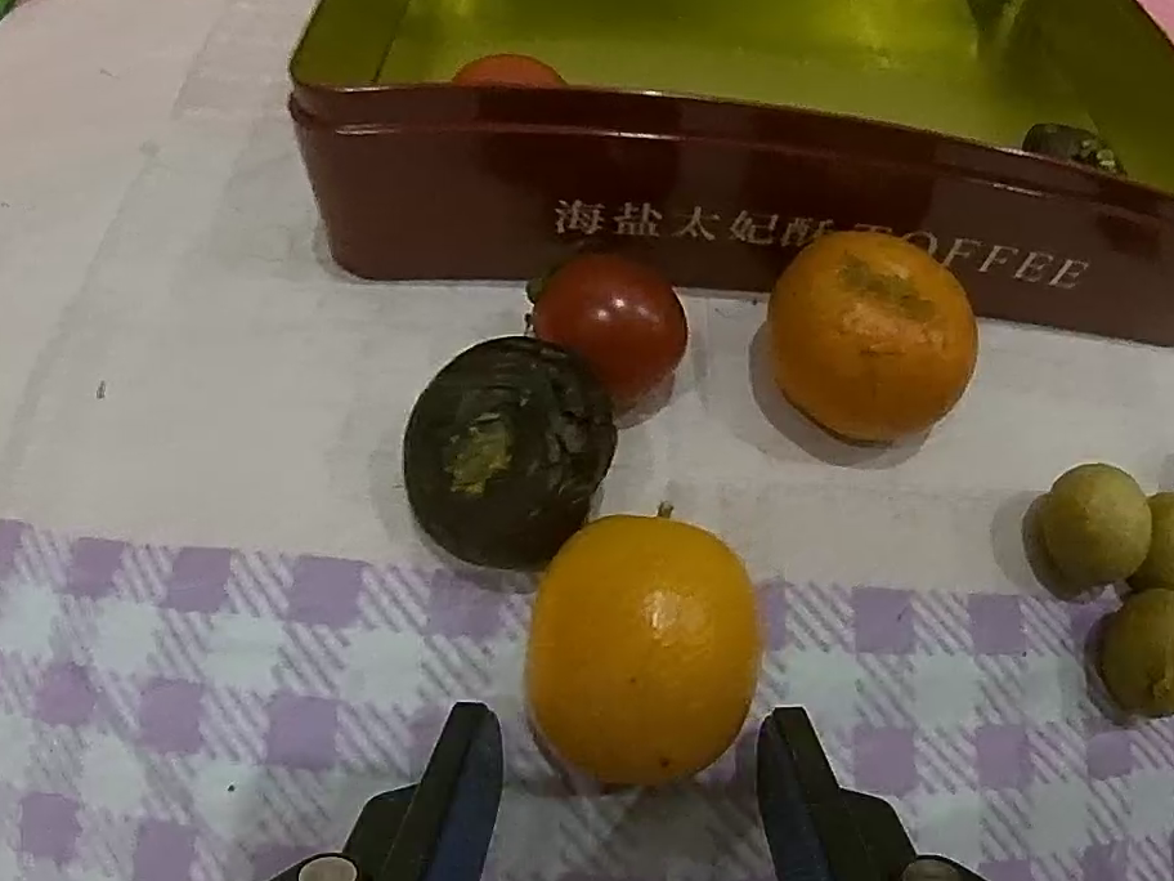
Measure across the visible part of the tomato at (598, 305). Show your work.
Real size ≈ 2.8 cm
Edge pixels: (556, 271), (674, 367)
Apparent size = √((674 − 556)² + (367 − 271)²) = 152 px
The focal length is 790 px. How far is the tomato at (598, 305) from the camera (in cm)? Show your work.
Depth = focal length × real size ÷ apparent size = 790 × 2.8 ÷ 152 = 14.6 cm
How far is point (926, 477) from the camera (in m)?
0.154
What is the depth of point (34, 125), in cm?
18.2
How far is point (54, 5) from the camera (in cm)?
21.5
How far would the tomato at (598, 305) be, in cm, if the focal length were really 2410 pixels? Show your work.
Depth = focal length × real size ÷ apparent size = 2410 × 2.8 ÷ 152 = 44.4 cm
